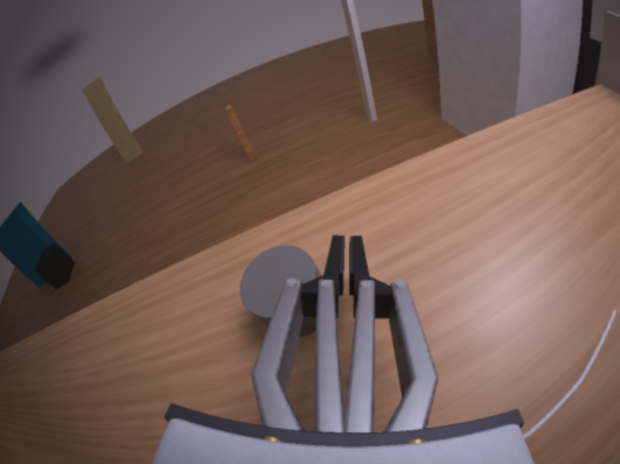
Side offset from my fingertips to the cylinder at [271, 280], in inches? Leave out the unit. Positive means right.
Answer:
-1.7
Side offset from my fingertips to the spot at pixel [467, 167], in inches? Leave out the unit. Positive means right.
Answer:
4.3
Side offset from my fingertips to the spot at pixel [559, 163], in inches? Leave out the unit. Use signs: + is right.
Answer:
8.2
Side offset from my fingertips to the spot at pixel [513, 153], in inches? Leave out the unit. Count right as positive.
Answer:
6.4
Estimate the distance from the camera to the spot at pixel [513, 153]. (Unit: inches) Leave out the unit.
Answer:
9.4
